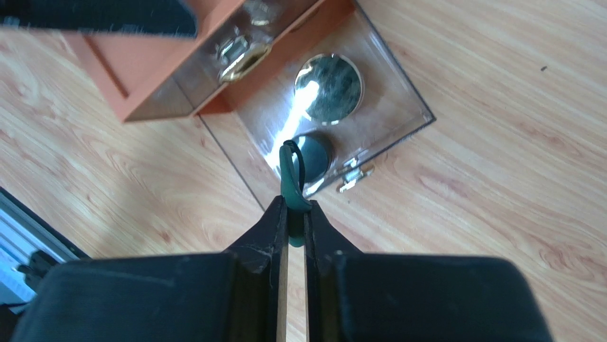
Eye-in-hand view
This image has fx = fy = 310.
[request] What's the round shiny lid @ [329, 87]'s width, in mm? Roughly is fine. Leave out the unit.
[reply] 53
[request] Give me the depth of the round shiny lid @ [329, 87]. In mm, please. Roughly is fine. Leave out the unit.
[reply] 246
